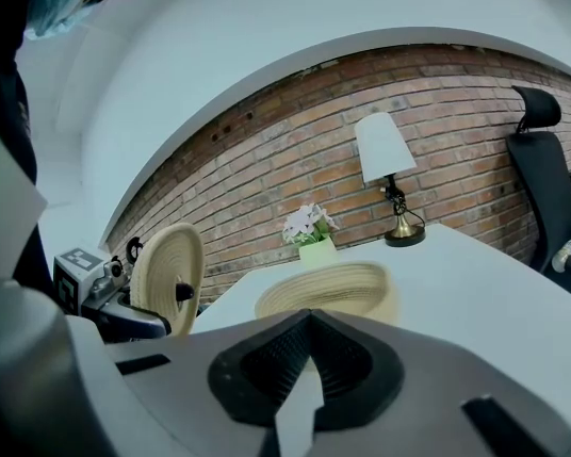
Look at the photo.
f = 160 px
the basket at x=331, y=284 depth value (inches): 10.5
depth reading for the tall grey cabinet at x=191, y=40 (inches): not found
